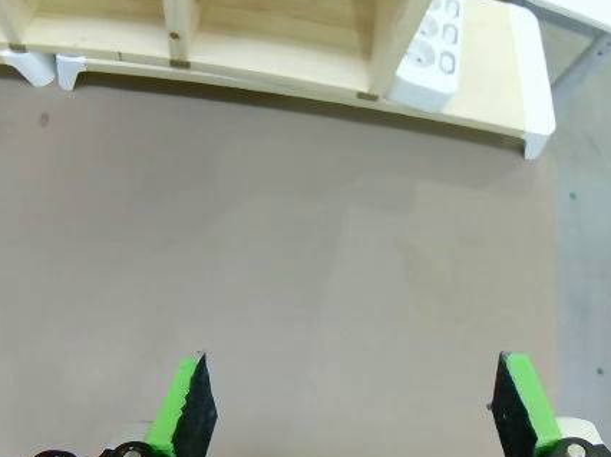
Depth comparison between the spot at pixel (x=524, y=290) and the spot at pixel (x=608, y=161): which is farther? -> spot at pixel (x=608, y=161)
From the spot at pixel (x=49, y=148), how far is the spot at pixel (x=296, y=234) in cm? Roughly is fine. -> 28
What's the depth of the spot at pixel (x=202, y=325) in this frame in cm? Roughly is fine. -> 47
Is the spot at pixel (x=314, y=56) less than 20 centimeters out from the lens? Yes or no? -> No.
